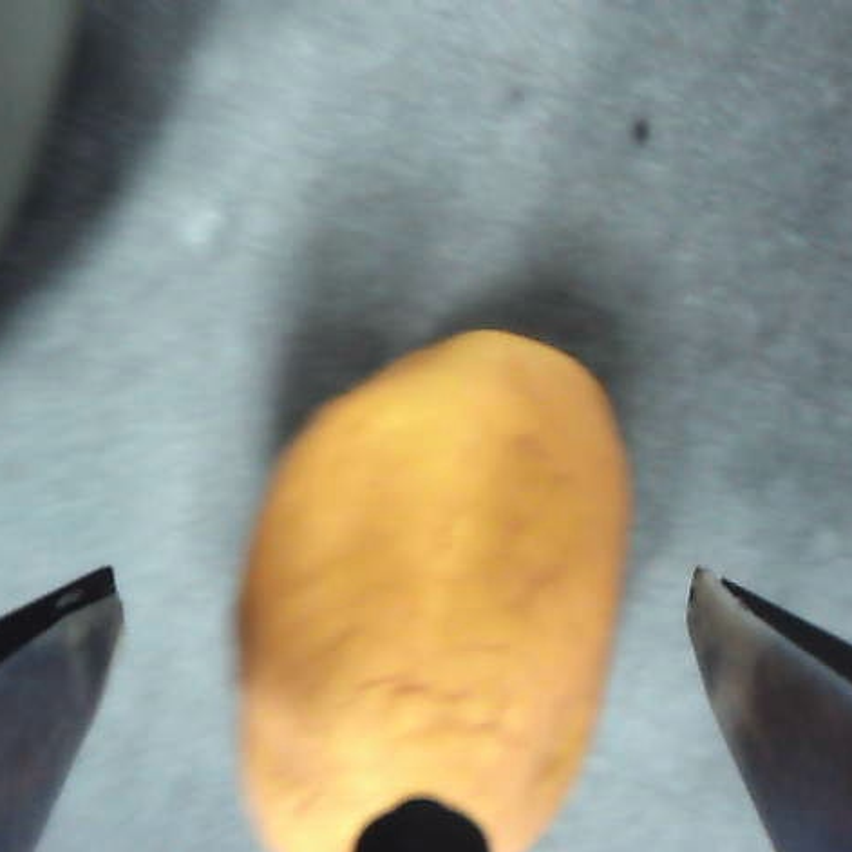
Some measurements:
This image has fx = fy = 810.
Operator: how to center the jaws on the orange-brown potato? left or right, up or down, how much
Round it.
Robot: Right: 0.00m; up: 0.02m.
